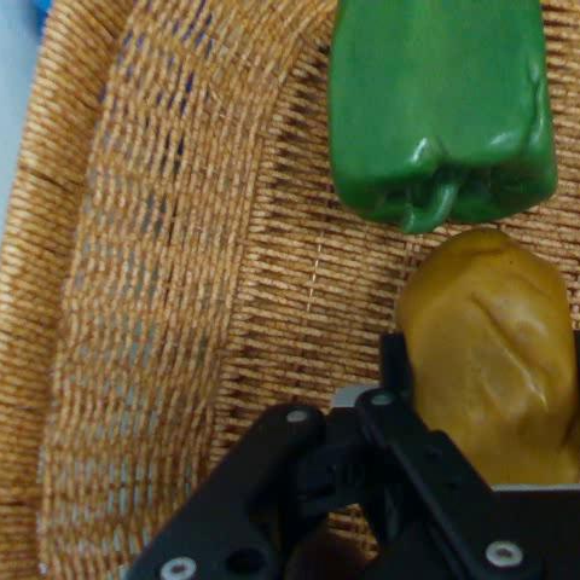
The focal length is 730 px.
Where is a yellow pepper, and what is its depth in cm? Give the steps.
Position in the image: (497, 351)
Edges: (411, 366), (574, 351)
Span in pixels = √((574 − 411)² + (366 − 351)²) = 164 px
Physical span ≈ 3.9 cm
Distance = focal length × physical span ÷ span in pixels = 730 × 3.9 ÷ 164 = 17.4 cm
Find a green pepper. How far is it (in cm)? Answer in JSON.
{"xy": [441, 104], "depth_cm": 19.1}
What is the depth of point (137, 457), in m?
0.24
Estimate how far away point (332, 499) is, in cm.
14.4
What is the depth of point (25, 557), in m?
0.21
